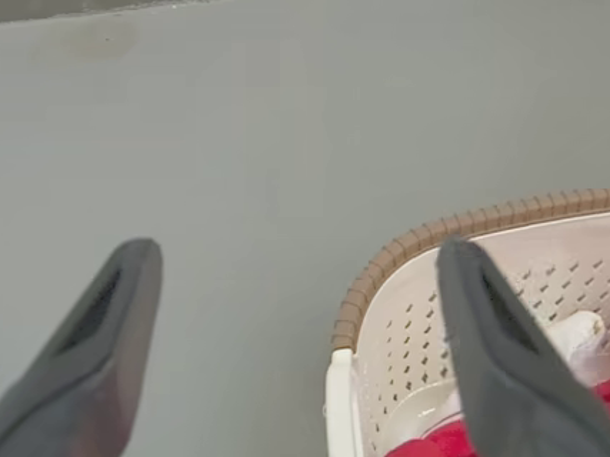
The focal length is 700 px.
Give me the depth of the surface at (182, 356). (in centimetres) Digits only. 42.3
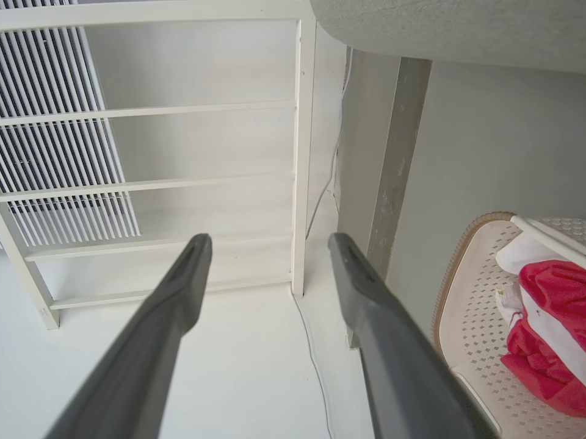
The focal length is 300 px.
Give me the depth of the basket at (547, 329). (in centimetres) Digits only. 36.6
